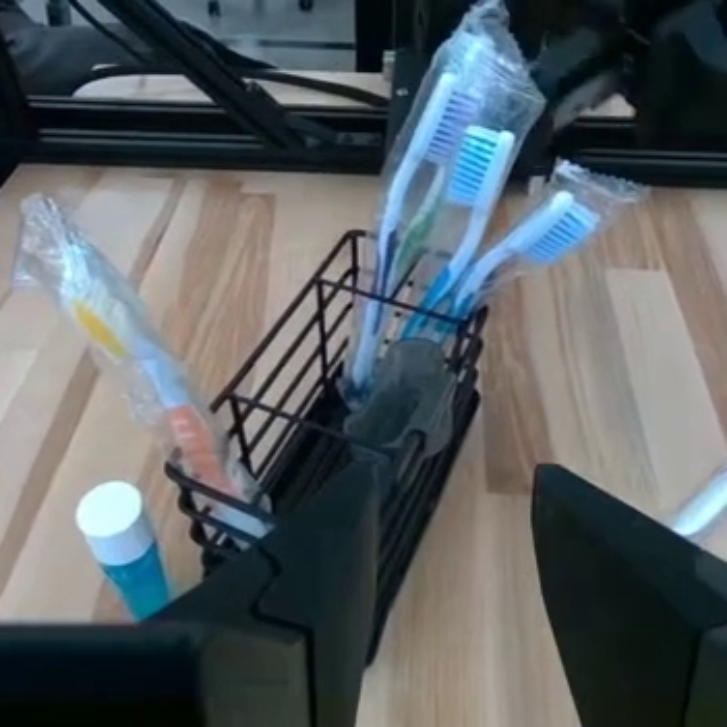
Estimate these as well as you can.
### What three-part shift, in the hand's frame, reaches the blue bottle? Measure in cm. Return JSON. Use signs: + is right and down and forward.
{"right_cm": -10.5, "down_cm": 6.9, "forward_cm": 9.9}

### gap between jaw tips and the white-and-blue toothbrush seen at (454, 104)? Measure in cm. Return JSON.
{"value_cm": 15.6}

